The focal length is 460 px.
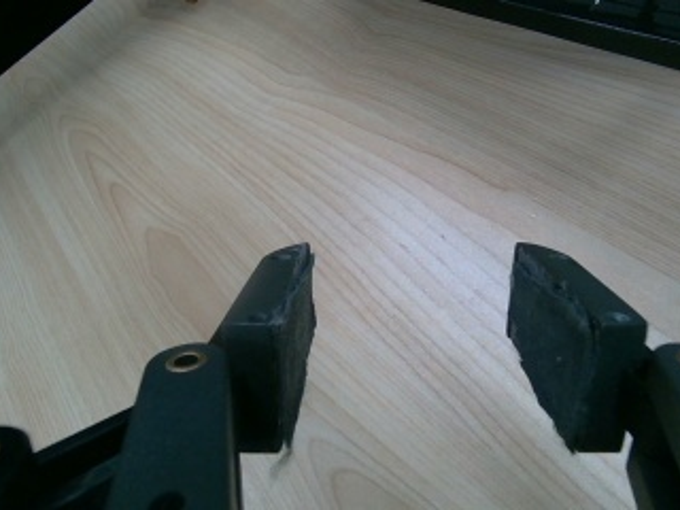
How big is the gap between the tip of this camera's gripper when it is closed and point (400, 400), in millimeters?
75

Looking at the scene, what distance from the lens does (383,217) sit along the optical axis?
211mm

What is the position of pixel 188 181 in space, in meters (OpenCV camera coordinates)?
(-0.088, -0.043, 0.277)

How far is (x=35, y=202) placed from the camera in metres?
0.327

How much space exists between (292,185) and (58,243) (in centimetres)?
15.8

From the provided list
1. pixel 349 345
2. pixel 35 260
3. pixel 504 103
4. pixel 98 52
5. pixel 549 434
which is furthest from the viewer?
pixel 98 52

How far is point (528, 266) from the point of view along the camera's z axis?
92 millimetres

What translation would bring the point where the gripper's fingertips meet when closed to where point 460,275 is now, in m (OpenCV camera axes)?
(0.031, 0.002, 0.072)

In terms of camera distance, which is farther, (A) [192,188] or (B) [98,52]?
(B) [98,52]

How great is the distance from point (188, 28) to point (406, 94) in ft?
0.716

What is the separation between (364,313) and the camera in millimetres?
192

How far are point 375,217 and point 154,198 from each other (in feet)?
0.471

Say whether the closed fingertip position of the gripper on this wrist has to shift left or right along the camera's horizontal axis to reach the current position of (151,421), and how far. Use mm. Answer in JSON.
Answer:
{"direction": "left", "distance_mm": 41}

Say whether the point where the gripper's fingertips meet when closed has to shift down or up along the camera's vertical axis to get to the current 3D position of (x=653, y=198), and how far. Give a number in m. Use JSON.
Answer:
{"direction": "up", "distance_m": 0.028}

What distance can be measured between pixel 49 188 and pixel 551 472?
1.129 ft

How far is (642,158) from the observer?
177 millimetres

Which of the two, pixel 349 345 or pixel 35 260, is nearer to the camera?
pixel 349 345

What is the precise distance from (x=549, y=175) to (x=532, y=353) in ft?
0.405

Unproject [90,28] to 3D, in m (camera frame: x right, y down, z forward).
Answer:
(-0.226, -0.206, 0.435)

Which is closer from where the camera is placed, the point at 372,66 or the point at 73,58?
the point at 372,66

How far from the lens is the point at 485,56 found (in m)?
0.237

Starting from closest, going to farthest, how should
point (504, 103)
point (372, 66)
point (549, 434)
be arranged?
point (549, 434) < point (504, 103) < point (372, 66)

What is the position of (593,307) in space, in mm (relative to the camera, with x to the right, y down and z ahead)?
(40, 8, 70)

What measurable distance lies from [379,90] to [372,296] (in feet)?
0.407

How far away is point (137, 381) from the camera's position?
0.220 m

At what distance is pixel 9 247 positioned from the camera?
0.312 m

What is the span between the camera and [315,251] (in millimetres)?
217
